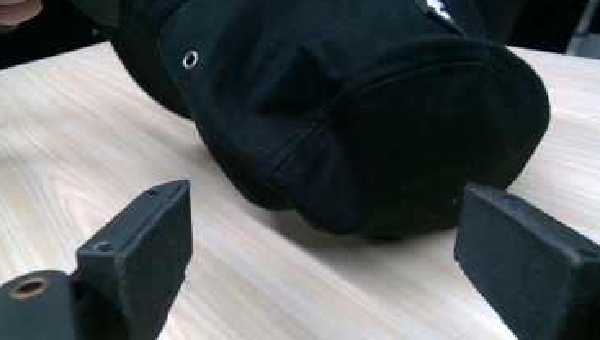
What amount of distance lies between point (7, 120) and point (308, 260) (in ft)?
1.266

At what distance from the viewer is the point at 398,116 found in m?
0.156

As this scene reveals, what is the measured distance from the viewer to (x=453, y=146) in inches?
6.56

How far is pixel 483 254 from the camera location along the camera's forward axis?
0.089m

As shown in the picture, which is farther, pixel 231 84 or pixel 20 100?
pixel 20 100

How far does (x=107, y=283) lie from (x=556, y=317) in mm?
84

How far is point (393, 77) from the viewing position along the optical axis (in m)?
0.150

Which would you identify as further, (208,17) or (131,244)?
(208,17)

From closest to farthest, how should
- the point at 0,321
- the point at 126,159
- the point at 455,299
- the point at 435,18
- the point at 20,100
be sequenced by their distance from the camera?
the point at 0,321 → the point at 435,18 → the point at 455,299 → the point at 126,159 → the point at 20,100

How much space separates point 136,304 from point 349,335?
0.130 meters

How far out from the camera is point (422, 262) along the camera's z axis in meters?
0.204

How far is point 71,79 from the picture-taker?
472 mm

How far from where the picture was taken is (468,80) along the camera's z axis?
156 mm

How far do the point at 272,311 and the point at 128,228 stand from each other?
13.1 centimetres

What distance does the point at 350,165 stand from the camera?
0.168 meters

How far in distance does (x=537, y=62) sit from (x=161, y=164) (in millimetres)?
444

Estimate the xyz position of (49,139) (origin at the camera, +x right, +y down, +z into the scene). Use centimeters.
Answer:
(-24.6, -3.0, 34.0)

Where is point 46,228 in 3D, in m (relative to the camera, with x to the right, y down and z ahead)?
(-0.177, 0.041, 0.240)

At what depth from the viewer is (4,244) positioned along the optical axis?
230 mm

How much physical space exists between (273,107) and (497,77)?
10.2 cm

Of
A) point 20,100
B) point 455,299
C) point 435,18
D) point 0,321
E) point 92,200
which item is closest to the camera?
point 0,321

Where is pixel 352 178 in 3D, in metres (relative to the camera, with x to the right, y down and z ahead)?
(0.025, 0.004, 0.171)

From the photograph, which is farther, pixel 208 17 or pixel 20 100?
pixel 20 100
